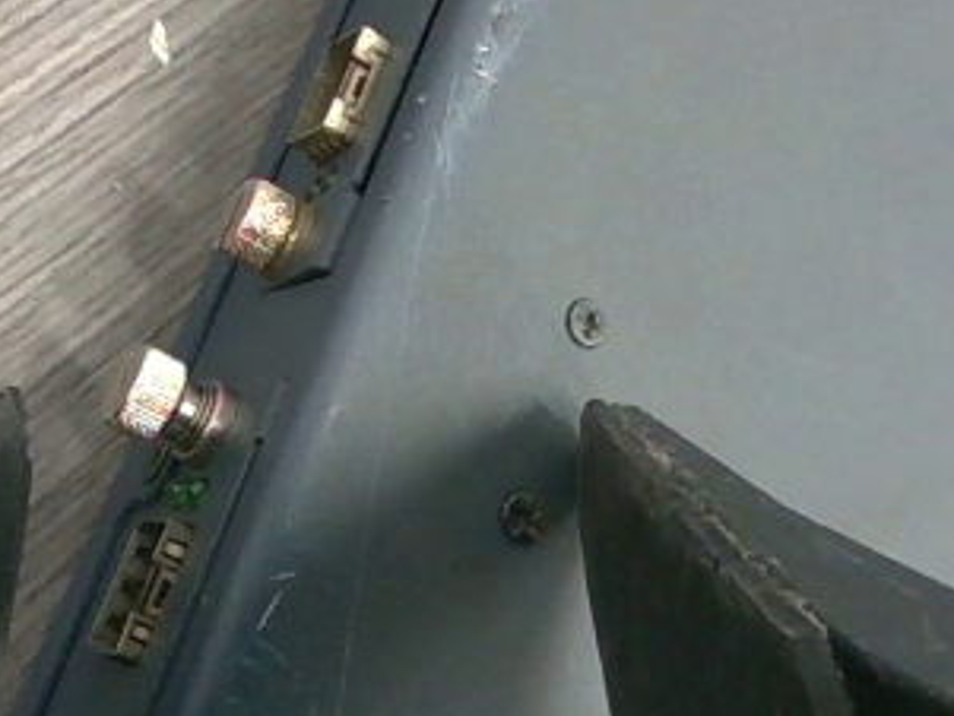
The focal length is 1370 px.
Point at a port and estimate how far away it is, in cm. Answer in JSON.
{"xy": [156, 552], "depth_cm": 14.8}
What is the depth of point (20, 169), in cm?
17.3
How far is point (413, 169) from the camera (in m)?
0.15
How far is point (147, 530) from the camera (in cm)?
15.4
